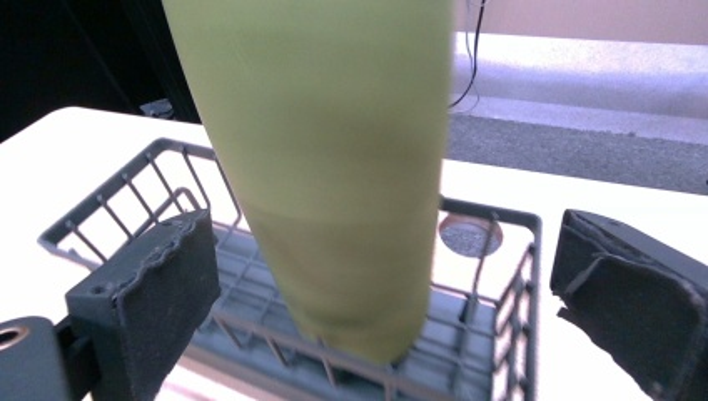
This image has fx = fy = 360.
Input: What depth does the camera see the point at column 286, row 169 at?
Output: 10.0 cm or so.
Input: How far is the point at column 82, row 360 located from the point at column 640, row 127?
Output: Approximately 178.2 cm.
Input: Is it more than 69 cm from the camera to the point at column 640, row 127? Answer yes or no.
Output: Yes
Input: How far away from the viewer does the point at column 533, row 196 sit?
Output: Looks like 31.1 cm.
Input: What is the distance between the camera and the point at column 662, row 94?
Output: About 132.0 cm from the camera.
